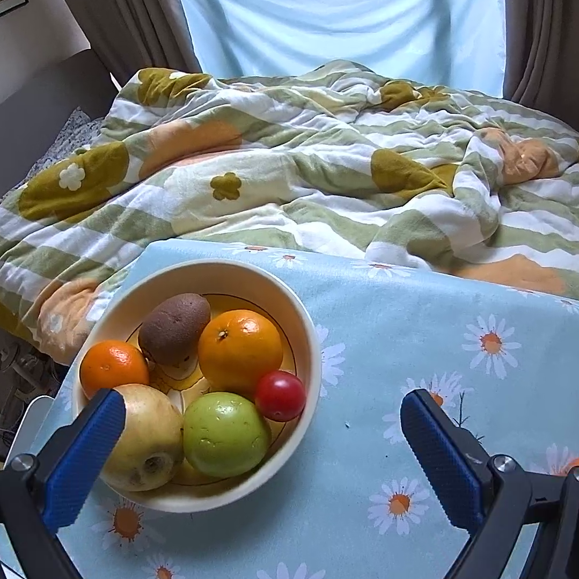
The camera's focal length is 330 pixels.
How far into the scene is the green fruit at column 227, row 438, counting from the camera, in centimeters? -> Depth: 17.1cm.
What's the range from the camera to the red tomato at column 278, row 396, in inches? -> The camera is 7.3in from the red tomato at column 278, row 396.
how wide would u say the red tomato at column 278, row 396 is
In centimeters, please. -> 3.1cm wide.
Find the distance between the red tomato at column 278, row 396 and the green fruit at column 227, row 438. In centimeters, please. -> The distance is about 3.8cm.
